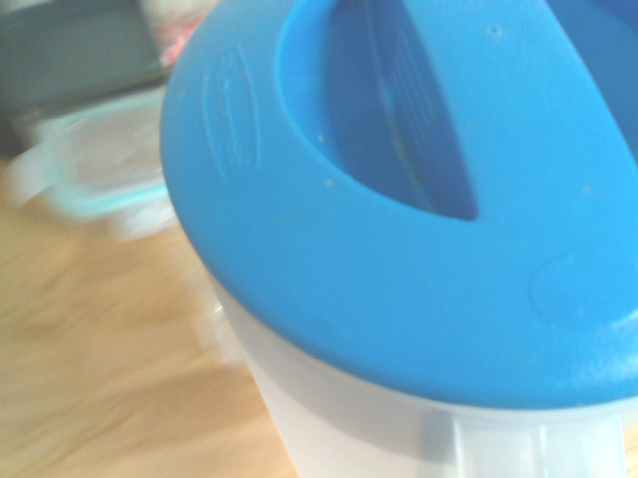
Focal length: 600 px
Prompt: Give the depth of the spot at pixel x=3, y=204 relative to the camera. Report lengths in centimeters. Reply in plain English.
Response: Estimated at 52.1 centimetres.

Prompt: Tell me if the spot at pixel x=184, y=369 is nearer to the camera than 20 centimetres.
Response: Nope

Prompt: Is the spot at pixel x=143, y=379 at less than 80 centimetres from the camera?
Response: Yep

